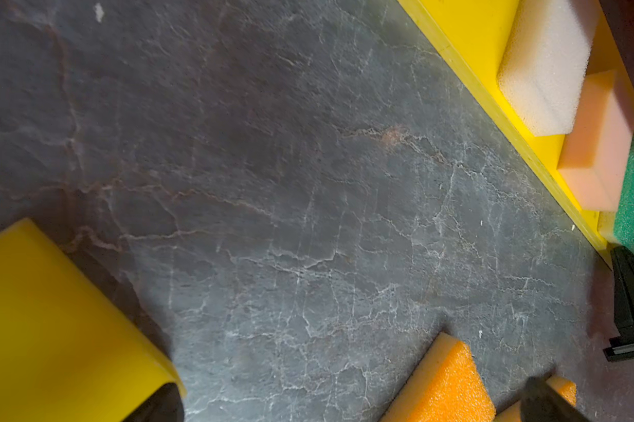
If the gripper's fingertips can go 0.64 meters, is the orange sponge at (x=597, y=142) too far away to reach in a straight line? (yes/no) -> no
How must the green sponge at (x=621, y=226) translate in the camera frame (left/right, up/down, forward/back) to arrive where the orange sponge at (x=597, y=142) is? [m] -> left: 0.077 meters / up: 0.071 meters / back: 0.073 meters
